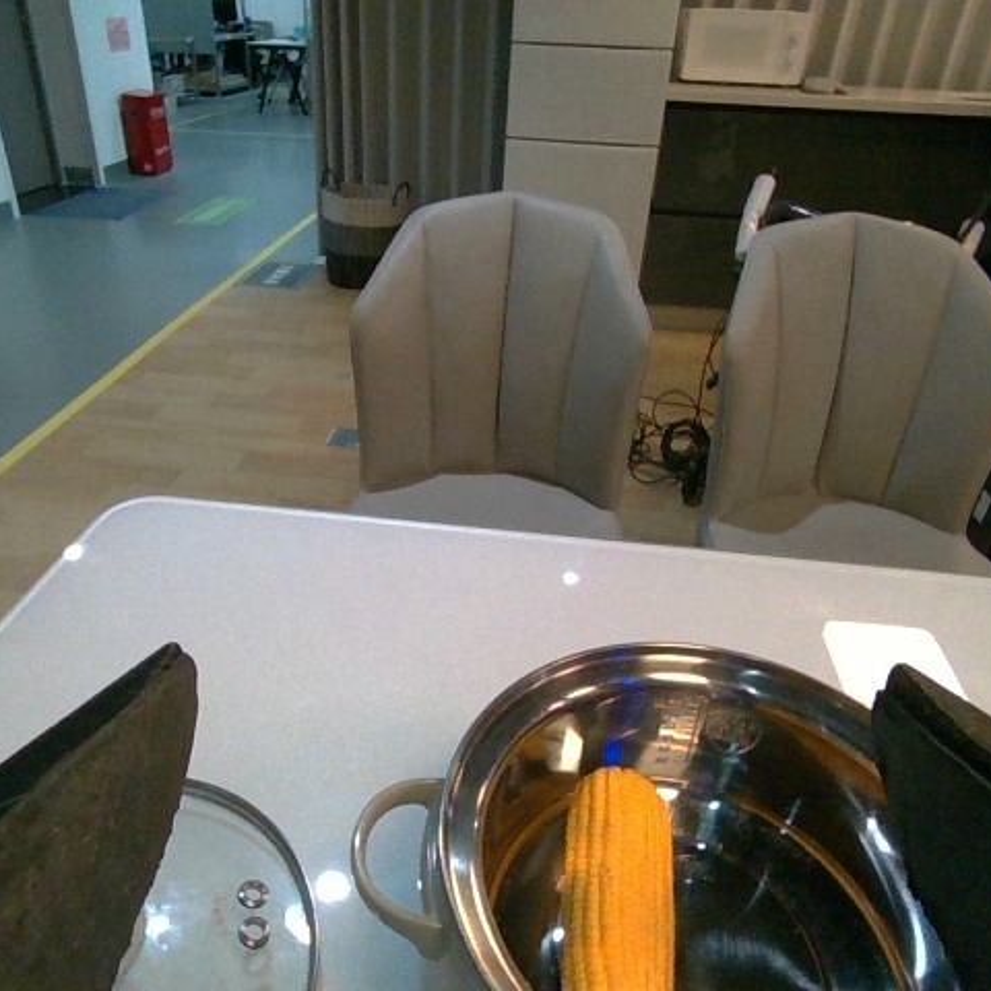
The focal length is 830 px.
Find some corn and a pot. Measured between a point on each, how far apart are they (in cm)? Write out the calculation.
Corn: at (618, 878), depth: about 35.4 cm
Pot: at (463, 837), depth: about 34.4 cm
Offset in the image plane: about 7.0 cm
Depth offset = 35.4 - 34.4 = 1.0 cm
Distance = sqrt(offset in the image plane^2 + depth offset^2) = sqrt(7.0^2 + 1.0^2) = 7.1 cm
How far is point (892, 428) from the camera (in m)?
1.317
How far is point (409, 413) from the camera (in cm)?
141.6
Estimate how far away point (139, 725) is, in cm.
8.4
